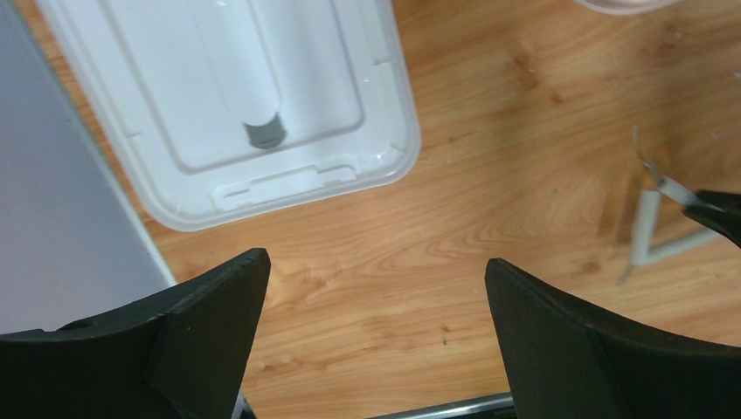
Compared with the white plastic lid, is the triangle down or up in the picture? Down
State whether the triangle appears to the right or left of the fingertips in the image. Right
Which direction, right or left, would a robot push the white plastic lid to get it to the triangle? Right
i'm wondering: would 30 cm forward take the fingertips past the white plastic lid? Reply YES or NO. YES
